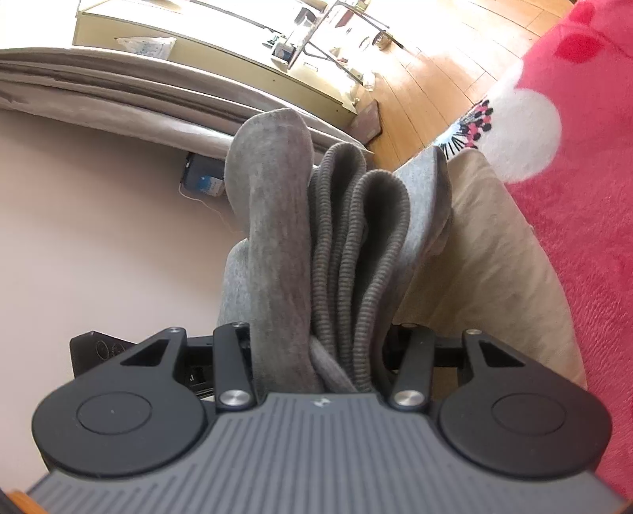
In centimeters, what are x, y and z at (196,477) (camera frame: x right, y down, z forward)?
(-2.0, 3.6, 3.4)

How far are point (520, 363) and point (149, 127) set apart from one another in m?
1.191

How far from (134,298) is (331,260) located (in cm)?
104.2

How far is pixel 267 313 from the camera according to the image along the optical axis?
0.078 metres

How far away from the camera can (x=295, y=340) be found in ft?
0.252

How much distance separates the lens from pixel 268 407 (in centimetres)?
5.6

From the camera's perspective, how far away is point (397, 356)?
0.099m

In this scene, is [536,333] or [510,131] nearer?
[536,333]

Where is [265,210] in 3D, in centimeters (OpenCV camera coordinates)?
(-1.6, -1.1, 8.2)

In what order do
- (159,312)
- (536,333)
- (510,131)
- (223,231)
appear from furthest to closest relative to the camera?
(223,231) > (159,312) > (510,131) > (536,333)

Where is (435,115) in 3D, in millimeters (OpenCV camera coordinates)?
(443, -530, 1008)

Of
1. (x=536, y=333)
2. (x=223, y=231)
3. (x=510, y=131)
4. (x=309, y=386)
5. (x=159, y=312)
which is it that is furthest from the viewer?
(x=223, y=231)

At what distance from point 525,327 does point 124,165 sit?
1.505 m

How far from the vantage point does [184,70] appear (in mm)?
944

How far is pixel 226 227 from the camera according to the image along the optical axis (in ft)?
4.221

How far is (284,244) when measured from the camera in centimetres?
8.1

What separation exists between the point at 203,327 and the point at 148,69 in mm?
1042

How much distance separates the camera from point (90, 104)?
0.760m

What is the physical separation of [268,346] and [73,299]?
1.060m

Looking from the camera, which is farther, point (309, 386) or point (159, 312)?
point (159, 312)

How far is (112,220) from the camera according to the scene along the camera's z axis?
0.974m

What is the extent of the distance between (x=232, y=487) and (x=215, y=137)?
1.135 meters

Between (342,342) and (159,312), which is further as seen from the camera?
(159,312)
